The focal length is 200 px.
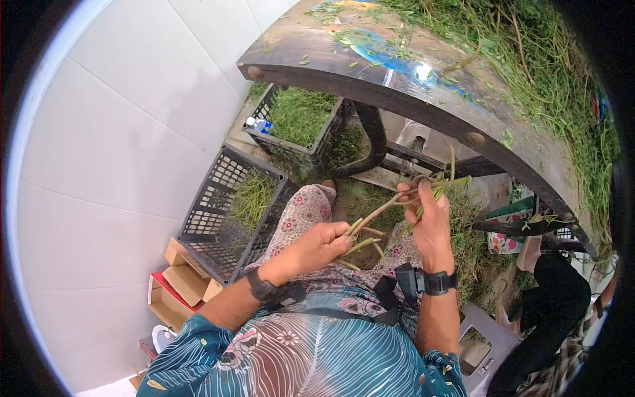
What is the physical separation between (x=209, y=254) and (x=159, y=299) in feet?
1.809

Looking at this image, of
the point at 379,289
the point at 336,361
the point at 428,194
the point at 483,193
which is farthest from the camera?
the point at 483,193

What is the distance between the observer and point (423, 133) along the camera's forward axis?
0.494m

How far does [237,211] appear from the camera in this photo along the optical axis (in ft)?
3.255

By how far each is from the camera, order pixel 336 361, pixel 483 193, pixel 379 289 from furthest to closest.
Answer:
pixel 483 193, pixel 379 289, pixel 336 361

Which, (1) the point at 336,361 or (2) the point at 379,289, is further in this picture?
(2) the point at 379,289

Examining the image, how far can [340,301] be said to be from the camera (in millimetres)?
305

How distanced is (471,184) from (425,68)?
97.6 centimetres

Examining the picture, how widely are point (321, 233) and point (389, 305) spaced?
201 mm

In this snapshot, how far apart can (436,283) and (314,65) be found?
35.1 centimetres

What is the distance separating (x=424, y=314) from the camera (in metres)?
0.259

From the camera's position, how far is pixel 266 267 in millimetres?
274

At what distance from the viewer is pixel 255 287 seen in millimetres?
269

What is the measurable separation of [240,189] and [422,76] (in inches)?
37.94

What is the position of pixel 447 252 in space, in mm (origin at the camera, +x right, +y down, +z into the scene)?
(187, 69, 242)

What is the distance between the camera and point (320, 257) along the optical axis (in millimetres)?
271

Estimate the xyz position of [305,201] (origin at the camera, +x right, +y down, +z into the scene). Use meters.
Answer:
(-0.026, -0.007, 0.476)

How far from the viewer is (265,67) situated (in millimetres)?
242

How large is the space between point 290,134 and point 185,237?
657mm

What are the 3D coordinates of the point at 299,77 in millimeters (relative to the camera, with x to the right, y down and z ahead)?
(-24, -179, 245)

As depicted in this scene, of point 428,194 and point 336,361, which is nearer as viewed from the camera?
point 336,361

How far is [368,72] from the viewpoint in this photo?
210mm
